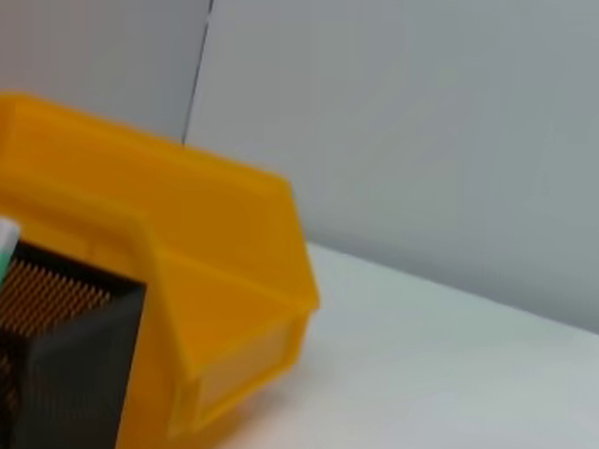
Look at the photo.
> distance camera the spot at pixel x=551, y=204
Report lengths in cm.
86.2 centimeters
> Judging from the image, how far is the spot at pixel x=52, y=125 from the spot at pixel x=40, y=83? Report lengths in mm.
103 millimeters
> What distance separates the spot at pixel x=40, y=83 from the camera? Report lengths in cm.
69.8 centimeters
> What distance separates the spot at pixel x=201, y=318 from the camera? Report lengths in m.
0.575 meters
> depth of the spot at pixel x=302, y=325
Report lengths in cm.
55.7 centimeters
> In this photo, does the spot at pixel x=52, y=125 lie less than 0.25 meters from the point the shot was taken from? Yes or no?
no
